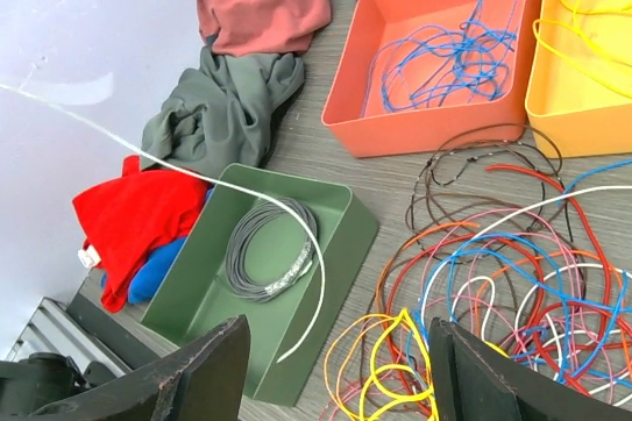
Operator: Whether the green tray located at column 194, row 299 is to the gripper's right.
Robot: No.
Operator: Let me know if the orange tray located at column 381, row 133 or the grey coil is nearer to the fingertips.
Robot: orange tray
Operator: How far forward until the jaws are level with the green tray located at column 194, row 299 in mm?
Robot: 225
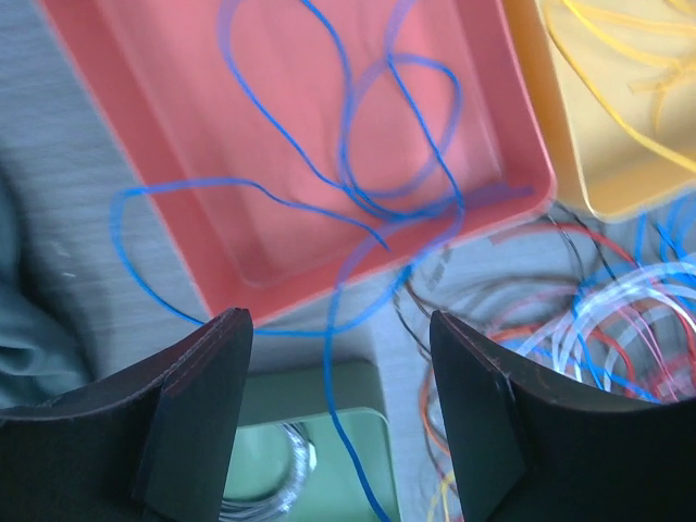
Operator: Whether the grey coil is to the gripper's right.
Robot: No.
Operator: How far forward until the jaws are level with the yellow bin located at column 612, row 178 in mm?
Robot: 116
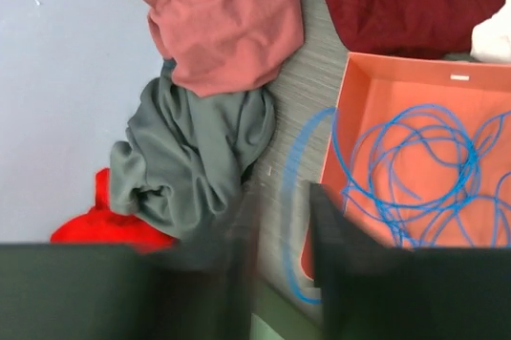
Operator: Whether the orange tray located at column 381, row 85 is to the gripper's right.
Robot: Yes.
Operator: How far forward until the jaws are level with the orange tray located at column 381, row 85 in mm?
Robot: 200
